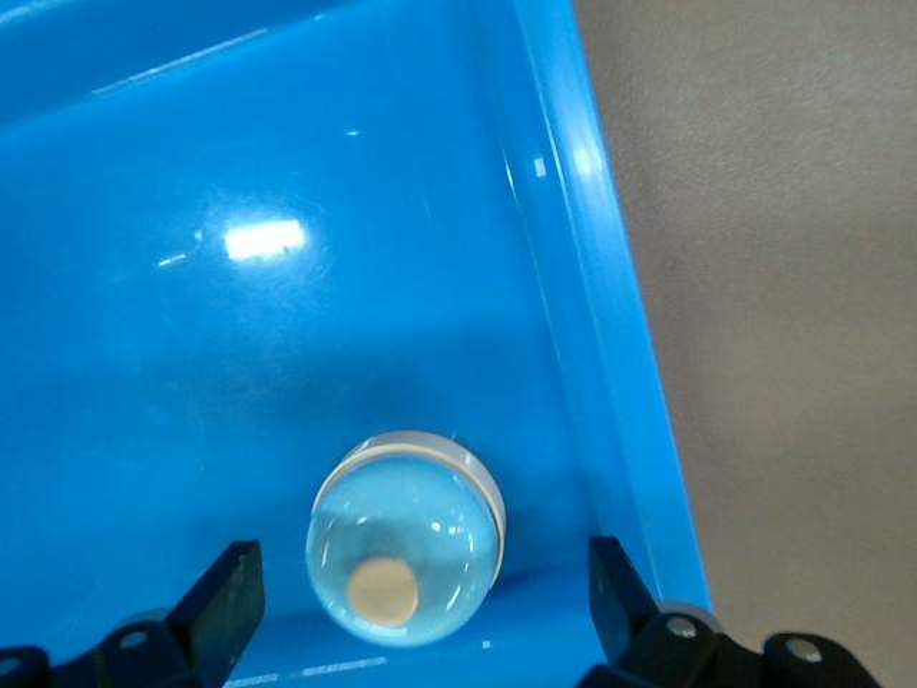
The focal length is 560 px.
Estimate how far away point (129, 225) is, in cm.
18.5
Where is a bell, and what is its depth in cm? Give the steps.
Pixel: (406, 538)
Opposite edges: (387, 645), (425, 433)
Size in pixels = sqrt((425 - 387)**2 + (645 - 433)**2) = 215 px
Physical size ~ 6.2 cm
Distance from the camera = focal length * physical size / size in pixels = 560 * 6.2 / 215 = 16.1 cm
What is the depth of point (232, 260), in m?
0.183
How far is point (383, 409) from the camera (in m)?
0.185
